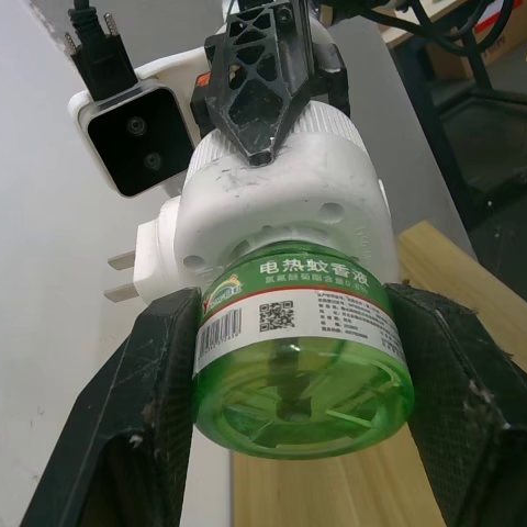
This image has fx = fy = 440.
- In the real world, how wide is the green liquid bottle at (294, 361), in inches? Leave out the unit.
= 1.4
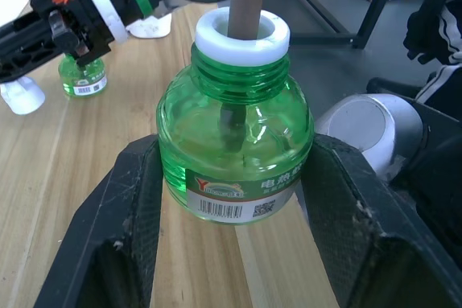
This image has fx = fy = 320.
- In the real world, how wide is the bottle at (234, 141), in inches? Leave out the unit.
= 1.6
